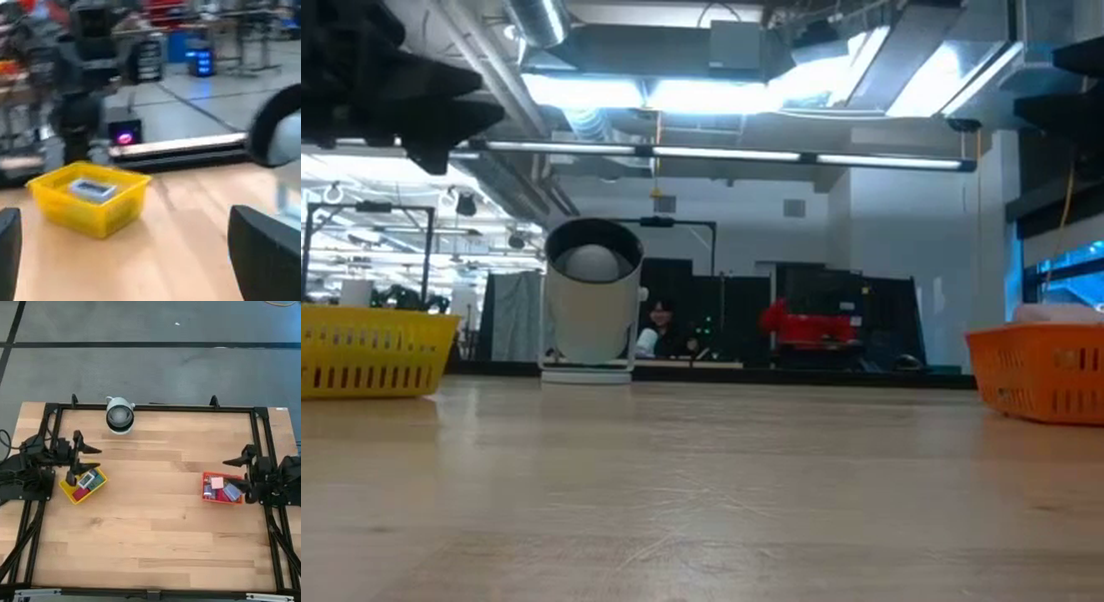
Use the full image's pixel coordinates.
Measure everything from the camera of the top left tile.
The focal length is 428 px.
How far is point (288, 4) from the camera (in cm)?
498.5
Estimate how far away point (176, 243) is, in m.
0.545
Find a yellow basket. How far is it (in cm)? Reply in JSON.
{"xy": [90, 212], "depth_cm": 56.7}
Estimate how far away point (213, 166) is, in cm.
80.5
